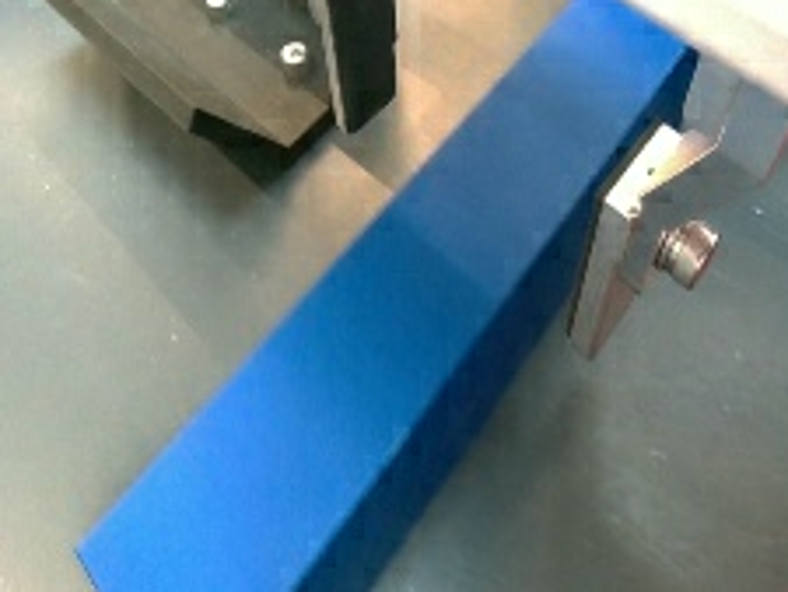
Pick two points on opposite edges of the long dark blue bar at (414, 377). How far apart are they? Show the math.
Real size: about 4.9 cm
Endpoints: (306, 302), (478, 422)
Size in the image = sqrt((478 - 306)^2 + (422 - 302)^2) = 210 px
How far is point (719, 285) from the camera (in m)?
0.17
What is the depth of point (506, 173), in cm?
14.1
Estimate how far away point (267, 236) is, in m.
0.18
